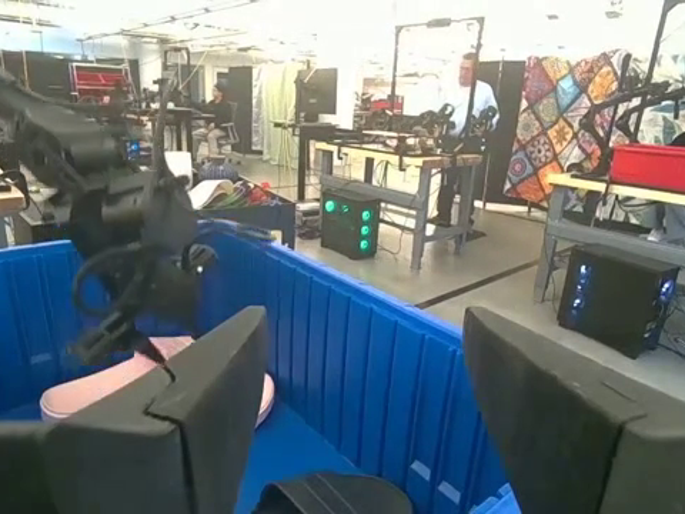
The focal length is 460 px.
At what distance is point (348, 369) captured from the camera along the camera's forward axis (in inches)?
18.68

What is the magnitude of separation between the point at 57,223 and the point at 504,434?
1.549 feet

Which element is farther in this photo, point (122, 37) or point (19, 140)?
point (122, 37)

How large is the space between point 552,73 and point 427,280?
3381 mm

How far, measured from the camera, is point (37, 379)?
568mm

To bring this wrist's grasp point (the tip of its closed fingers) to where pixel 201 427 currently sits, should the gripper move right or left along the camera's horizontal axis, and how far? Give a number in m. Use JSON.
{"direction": "left", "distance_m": 0.027}

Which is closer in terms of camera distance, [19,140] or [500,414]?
[500,414]

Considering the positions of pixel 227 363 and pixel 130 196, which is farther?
pixel 130 196

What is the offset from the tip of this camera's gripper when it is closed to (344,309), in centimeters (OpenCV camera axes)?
(-0.5, 3.4, 35.0)

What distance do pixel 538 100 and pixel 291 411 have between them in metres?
5.742

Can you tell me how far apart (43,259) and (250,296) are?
25.6cm

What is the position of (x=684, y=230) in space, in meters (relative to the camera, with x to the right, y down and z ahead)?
(1.925, -0.149, 2.639)

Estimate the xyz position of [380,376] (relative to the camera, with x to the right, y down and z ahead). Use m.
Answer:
(0.035, 0.112, 0.437)

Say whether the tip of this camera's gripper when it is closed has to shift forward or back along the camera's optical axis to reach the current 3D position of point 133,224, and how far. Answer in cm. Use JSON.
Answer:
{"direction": "forward", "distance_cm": 30.1}

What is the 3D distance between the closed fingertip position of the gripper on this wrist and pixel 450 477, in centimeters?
33.9

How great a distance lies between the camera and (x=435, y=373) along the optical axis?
384mm

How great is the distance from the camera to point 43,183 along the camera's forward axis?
416mm

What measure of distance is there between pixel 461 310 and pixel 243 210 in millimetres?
1751

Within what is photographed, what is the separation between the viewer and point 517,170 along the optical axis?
5.735 metres

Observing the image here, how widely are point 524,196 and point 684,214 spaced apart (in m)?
3.132

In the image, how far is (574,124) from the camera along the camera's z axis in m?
5.136

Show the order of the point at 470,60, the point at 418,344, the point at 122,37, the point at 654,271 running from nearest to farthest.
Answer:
the point at 418,344
the point at 654,271
the point at 470,60
the point at 122,37

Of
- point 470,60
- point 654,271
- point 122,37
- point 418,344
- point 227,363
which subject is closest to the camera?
point 227,363

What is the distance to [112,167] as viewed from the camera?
0.444 meters

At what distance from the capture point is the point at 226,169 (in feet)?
7.207

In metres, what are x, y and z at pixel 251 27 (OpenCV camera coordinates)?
(-1.061, -2.677, 5.309)

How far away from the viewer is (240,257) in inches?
24.57
